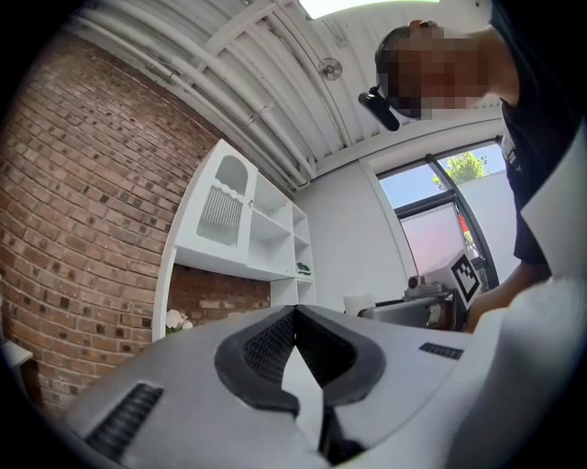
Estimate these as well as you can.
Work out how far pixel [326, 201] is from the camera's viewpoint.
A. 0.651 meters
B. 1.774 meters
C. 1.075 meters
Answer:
B
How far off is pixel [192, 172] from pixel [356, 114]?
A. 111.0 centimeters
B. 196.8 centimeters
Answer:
B
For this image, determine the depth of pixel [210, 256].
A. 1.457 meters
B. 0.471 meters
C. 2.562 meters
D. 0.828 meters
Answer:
B
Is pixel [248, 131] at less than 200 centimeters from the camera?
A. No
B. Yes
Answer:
B
